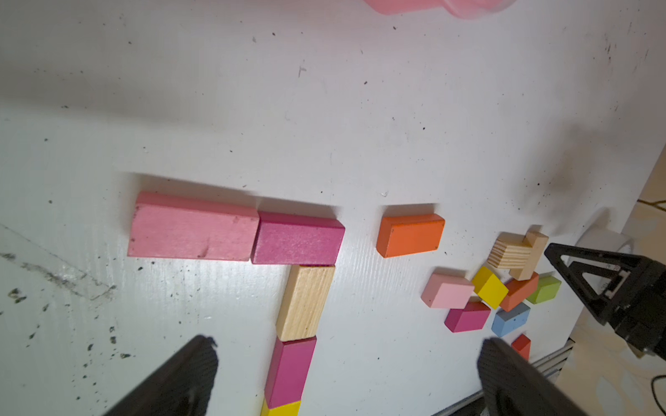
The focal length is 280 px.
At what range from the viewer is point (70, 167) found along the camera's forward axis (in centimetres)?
13.6

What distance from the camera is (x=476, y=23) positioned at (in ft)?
0.645

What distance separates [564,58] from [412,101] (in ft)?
0.610

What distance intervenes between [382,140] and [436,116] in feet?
0.170

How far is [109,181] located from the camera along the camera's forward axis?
0.474ft

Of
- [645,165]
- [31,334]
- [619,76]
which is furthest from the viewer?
[645,165]

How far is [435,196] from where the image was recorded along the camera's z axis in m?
0.247

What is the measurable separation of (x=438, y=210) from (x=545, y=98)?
0.514 ft

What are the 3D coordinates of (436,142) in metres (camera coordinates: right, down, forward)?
(0.087, -0.051, 0.225)

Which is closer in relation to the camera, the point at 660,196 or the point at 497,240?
the point at 497,240

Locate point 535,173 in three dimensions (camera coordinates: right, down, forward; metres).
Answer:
(0.231, -0.037, 0.303)

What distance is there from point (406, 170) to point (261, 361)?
0.603ft

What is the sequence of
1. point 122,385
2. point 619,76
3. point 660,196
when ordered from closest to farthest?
point 122,385
point 619,76
point 660,196

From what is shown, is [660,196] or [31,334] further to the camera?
[660,196]

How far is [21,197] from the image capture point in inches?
5.27

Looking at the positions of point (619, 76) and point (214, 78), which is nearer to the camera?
point (214, 78)

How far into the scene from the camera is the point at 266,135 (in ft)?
0.547

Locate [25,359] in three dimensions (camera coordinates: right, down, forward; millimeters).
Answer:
(-161, 74, 161)

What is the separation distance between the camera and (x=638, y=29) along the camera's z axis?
28.8cm

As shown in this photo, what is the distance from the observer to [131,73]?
13.2 cm

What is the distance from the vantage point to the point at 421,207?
245 millimetres

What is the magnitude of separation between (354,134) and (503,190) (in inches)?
7.73
